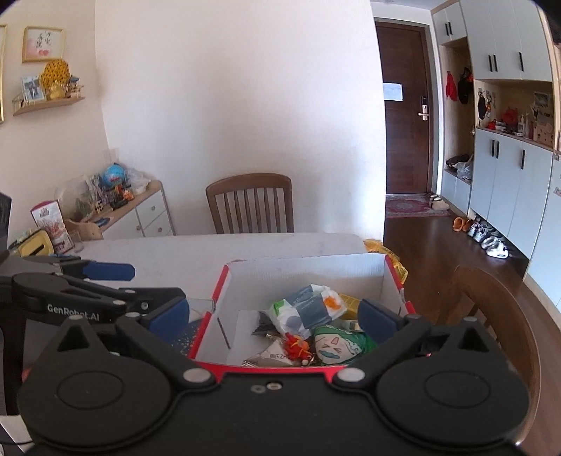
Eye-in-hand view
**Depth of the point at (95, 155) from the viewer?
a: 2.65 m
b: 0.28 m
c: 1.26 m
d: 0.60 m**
c

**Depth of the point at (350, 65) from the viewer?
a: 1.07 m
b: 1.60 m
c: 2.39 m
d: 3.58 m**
a

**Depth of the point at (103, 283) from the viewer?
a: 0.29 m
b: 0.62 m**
b

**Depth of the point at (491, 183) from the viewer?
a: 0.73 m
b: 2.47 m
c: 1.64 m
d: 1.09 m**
c

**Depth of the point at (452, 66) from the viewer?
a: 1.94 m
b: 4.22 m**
a

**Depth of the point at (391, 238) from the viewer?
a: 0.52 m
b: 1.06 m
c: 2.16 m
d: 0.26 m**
c

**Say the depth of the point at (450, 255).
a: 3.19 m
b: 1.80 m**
b

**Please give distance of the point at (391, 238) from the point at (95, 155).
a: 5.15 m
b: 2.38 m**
b

